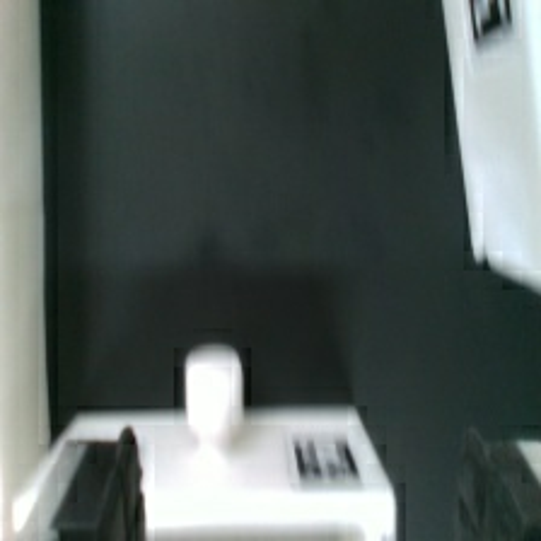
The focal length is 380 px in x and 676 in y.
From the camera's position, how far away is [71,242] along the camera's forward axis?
5.73 inches

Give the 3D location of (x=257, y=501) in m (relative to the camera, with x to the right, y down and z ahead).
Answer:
(-0.005, 0.040, 0.114)

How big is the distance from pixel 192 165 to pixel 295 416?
7.0cm

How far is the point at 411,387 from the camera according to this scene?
15.7cm

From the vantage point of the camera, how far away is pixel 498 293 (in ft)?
0.511

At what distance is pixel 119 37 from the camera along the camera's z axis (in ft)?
0.461

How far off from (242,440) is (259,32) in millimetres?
85

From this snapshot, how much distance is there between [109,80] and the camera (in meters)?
0.142

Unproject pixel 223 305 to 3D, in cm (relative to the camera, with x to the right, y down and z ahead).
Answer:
(-2.0, 0.9, 15.0)

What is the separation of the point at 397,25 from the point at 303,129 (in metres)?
0.042

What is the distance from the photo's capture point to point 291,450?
13.4cm

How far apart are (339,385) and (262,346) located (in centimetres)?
3.3

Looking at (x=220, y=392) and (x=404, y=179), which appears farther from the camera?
(x=404, y=179)

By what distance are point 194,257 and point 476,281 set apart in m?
0.113

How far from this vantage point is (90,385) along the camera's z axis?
0.493ft

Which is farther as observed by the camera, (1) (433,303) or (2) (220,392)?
(1) (433,303)

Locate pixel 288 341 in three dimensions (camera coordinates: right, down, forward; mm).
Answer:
(6, 17, 153)

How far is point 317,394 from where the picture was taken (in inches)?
6.12

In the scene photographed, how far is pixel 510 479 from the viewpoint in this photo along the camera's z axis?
72 mm

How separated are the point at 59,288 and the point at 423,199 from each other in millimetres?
143
